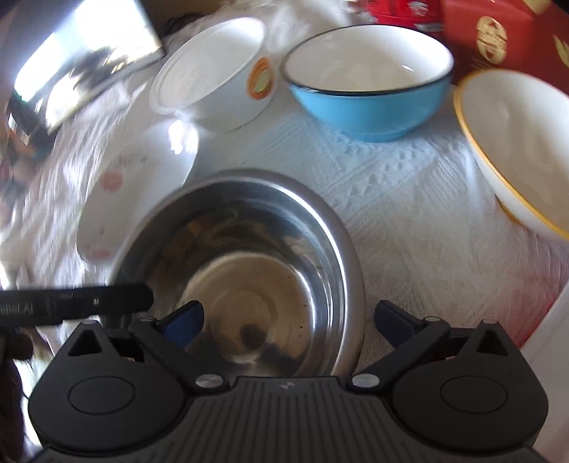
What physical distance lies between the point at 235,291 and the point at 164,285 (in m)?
0.053

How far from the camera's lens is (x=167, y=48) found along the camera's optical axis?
295 millimetres

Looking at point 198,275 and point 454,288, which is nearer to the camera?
point 454,288

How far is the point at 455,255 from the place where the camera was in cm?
15.1

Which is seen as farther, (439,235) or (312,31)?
(312,31)

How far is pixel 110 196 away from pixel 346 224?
29.8 centimetres

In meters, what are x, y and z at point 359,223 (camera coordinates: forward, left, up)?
(0.185, -0.052, 0.012)

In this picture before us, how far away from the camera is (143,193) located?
29.0 cm

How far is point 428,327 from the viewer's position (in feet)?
0.271

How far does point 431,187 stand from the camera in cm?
17.6

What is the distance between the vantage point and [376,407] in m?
0.048

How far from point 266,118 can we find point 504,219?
0.817 ft

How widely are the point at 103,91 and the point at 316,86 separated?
20.42 inches

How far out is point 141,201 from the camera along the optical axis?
28.3cm

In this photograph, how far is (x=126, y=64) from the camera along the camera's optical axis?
0.330m

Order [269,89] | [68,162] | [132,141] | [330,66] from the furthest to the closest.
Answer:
1. [68,162]
2. [132,141]
3. [269,89]
4. [330,66]

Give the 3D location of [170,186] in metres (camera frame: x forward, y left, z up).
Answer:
(0.267, 0.128, 0.059)

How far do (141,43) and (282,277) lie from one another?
1.385 ft

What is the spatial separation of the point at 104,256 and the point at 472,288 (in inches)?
12.84

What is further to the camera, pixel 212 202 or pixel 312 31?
pixel 312 31

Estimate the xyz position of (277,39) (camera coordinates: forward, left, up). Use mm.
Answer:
(279, 13, 269)

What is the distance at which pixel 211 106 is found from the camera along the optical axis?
0.218 m

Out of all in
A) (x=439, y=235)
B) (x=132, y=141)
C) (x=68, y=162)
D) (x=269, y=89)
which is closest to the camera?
(x=439, y=235)
